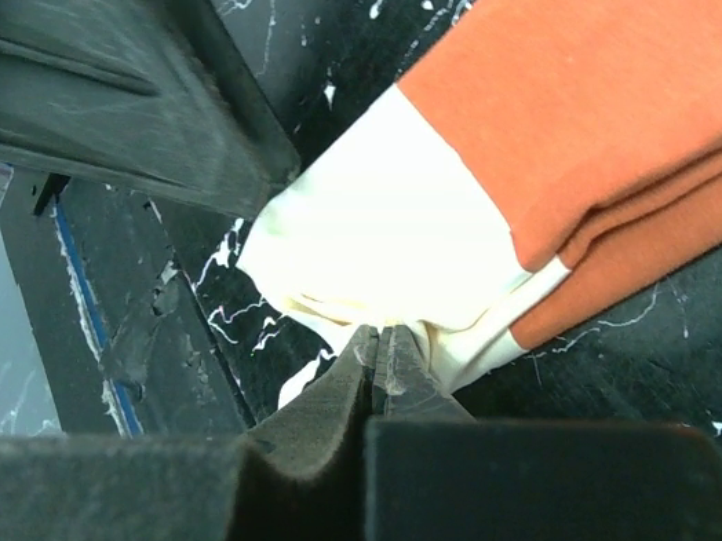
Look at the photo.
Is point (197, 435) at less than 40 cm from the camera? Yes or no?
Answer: yes
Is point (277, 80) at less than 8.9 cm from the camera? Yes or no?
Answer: no
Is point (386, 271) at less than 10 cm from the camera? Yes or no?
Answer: no
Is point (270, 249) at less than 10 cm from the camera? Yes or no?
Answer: no
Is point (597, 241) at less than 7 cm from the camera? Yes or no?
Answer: no
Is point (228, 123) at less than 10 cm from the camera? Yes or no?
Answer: no
